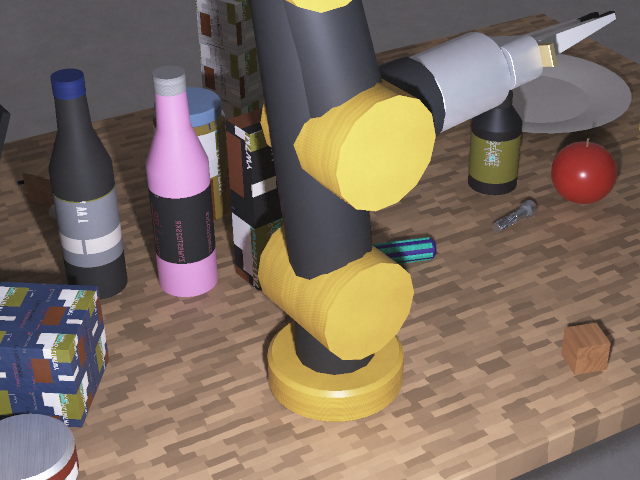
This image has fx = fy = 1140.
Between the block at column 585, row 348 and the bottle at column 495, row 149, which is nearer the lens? the block
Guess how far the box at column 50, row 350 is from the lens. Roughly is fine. 37 in
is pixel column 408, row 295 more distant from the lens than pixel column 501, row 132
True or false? false
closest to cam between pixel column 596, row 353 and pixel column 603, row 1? pixel column 596, row 353
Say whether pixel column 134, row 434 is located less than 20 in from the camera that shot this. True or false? false
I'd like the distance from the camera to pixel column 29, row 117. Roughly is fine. 122 in
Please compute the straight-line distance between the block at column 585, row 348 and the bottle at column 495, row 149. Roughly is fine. 13 in
